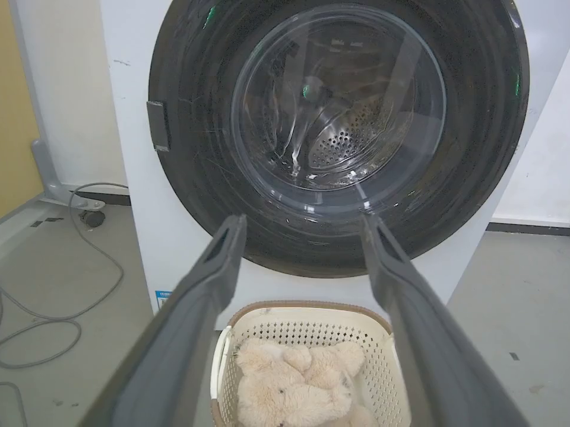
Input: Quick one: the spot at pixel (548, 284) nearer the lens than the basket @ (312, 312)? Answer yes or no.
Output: No
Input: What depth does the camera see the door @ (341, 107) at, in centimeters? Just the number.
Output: 46.3
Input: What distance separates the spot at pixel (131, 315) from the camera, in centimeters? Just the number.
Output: 70.5
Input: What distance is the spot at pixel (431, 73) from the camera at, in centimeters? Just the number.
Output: 38.5
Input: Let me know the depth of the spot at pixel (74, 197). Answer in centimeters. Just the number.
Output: 101.7
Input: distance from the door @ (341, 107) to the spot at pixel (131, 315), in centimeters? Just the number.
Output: 65.2
